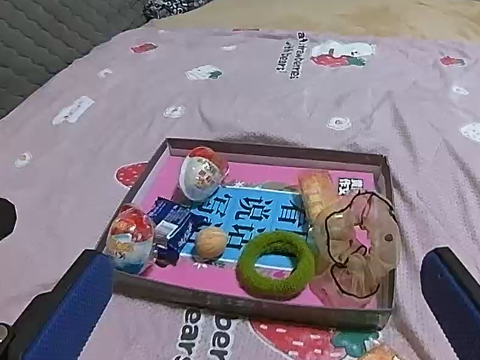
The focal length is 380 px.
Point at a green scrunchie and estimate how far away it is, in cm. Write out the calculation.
Pixel: (277, 241)
Opposite edges: (236, 265), (314, 265)
Size in pixels = 314 - 236 = 78 px
Actual size ≈ 7.7 cm
Depth = focal length × actual size / size in pixels = 380 × 7.7 / 78 = 37.5 cm
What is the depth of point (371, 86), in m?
0.67
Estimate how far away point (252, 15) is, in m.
1.14
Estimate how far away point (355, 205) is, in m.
0.35
